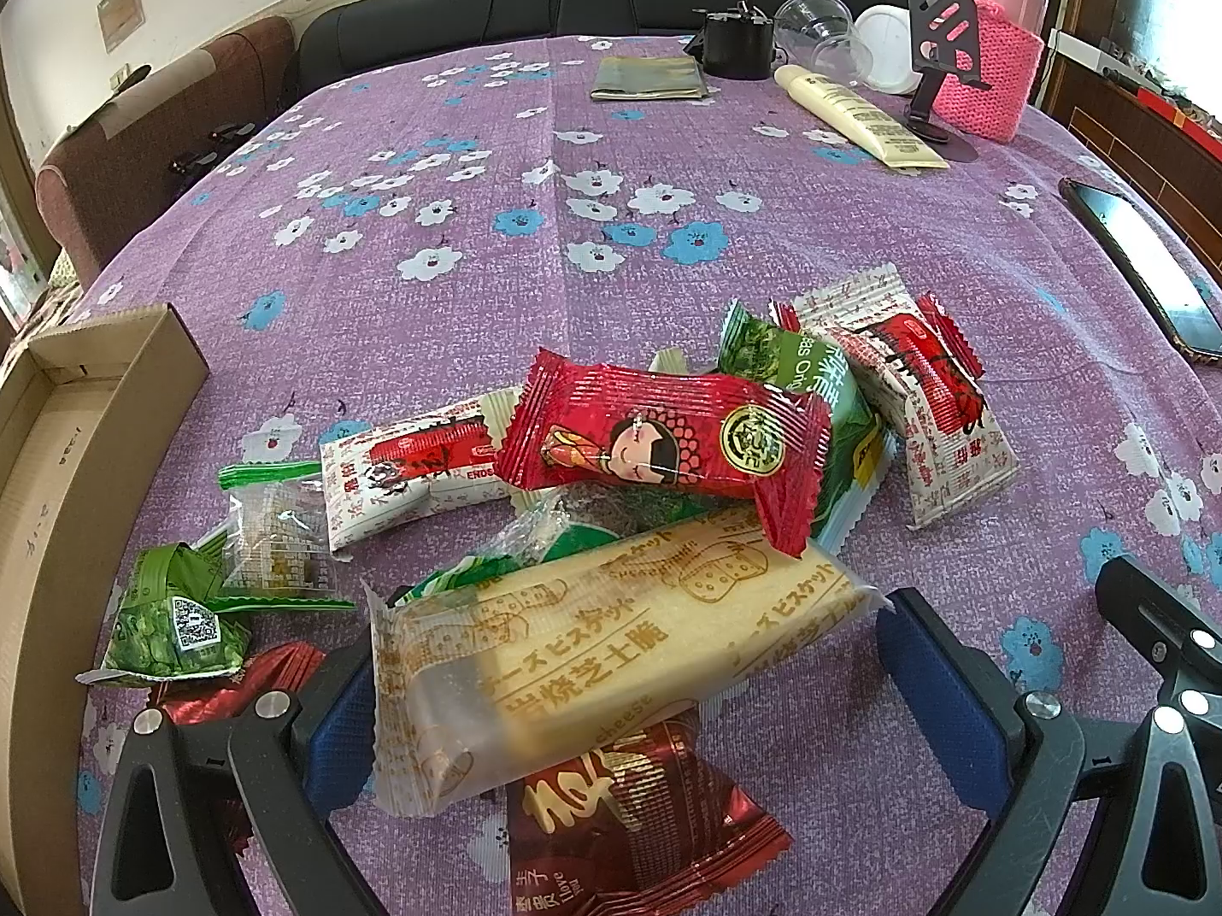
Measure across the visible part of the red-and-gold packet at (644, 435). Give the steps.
Physical span ≈ 6.6 cm
Edge pixels: (519, 404), (821, 479)
Apparent span = √((821 − 519)² + (479 − 404)²) = 311 px
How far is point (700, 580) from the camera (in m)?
0.092
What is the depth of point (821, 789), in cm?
9.0
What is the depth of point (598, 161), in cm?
24.4
